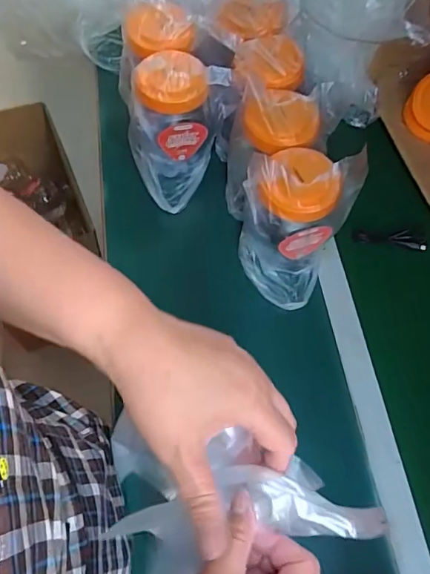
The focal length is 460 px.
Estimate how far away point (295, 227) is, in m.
0.523
